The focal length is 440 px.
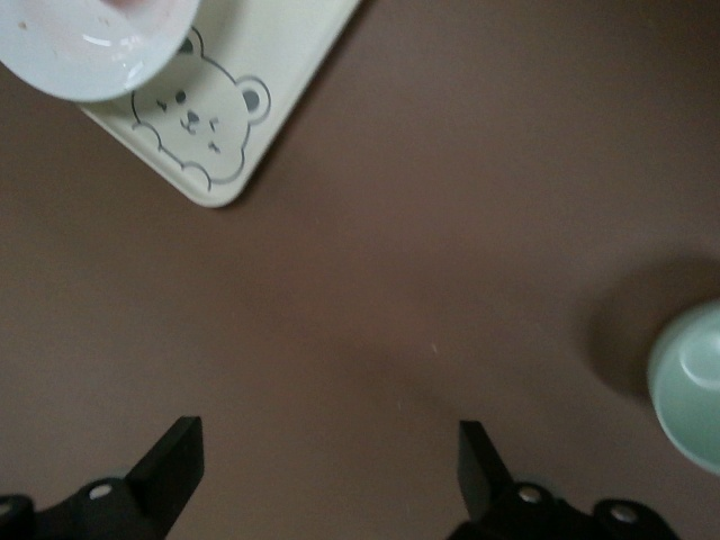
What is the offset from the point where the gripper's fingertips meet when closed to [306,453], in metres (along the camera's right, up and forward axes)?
(-0.043, -0.113, 0.248)

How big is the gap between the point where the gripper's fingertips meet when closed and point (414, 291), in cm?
20.1

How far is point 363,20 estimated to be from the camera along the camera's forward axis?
1.035 ft

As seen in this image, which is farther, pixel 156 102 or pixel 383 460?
pixel 383 460

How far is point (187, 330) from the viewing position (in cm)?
40.8

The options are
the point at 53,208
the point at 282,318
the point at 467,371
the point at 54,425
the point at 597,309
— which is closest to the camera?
the point at 597,309

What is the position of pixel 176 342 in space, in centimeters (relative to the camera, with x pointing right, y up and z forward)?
(-17.8, -6.8, 41.4)

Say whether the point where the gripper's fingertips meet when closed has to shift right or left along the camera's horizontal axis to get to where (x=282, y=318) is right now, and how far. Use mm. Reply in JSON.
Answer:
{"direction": "left", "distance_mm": 60}

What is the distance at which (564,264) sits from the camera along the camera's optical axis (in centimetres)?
32.3

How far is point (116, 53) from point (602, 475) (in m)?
0.53

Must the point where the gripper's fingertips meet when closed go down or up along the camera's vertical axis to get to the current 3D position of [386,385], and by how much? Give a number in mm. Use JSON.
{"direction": "down", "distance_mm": 39}

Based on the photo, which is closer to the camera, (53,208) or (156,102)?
(156,102)

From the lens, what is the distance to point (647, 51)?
283 millimetres

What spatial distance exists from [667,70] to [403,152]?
0.593ft

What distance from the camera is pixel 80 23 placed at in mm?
356

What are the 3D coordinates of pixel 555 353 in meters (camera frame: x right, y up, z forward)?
(0.151, -0.064, 0.340)

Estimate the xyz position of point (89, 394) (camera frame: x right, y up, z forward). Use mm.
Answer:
(-286, -128, 452)

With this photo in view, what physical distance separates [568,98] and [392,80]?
4.90 inches

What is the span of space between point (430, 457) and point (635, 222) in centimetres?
25.2

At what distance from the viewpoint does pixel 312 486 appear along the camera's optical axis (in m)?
0.42

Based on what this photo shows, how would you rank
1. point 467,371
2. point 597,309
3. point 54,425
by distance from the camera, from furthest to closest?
1. point 54,425
2. point 467,371
3. point 597,309

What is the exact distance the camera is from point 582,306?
1.073 ft

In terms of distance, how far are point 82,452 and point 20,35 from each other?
0.41 m

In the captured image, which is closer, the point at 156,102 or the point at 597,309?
the point at 597,309

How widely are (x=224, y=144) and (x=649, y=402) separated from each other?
15.48 inches

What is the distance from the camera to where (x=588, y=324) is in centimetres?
32.9

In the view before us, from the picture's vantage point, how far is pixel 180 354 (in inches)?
16.39
